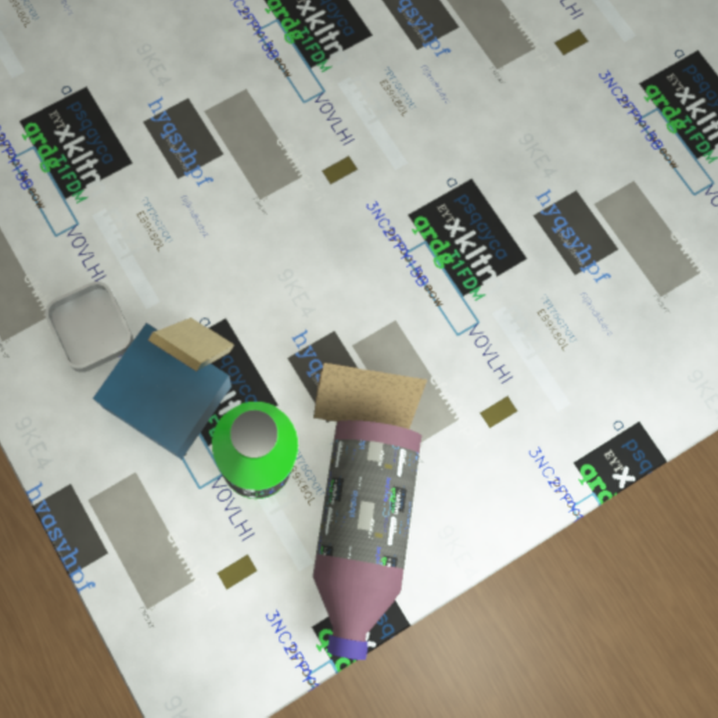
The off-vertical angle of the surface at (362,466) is 70°.
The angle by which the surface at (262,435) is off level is 0°.
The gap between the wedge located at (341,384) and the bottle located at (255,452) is 3.1 centimeters.
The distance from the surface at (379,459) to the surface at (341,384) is 7.0 centimeters.
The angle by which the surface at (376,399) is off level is 65°.
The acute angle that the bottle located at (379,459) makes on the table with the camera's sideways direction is 82°.
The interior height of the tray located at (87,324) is 1.4 centimeters.
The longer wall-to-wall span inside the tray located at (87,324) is 6.1 centimeters.
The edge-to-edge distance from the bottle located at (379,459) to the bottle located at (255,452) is 2.9 centimeters.
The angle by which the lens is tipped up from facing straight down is 14°.
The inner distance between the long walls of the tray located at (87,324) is 5.4 centimeters.
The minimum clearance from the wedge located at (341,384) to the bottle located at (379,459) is 0.6 centimeters.
